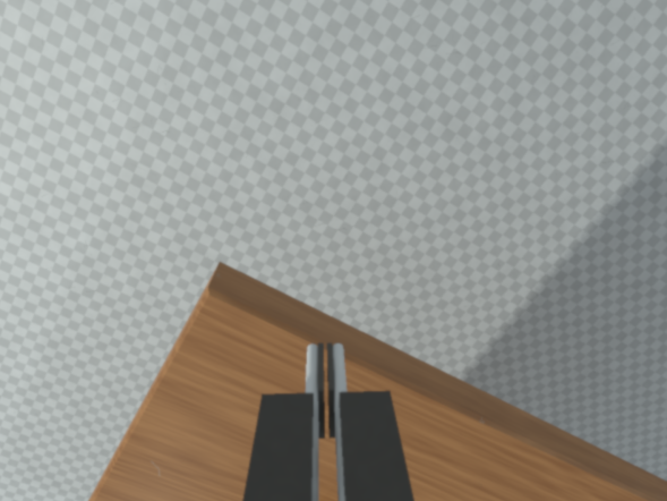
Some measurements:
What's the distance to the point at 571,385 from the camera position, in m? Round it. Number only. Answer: 1.12
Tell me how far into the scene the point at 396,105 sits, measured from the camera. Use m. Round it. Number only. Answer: 0.82
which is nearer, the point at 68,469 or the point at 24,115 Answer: point at 24,115
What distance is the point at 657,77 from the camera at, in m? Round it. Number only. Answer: 0.82
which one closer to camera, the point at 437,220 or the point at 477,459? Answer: point at 477,459
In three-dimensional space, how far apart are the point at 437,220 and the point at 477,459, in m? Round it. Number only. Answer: 0.72
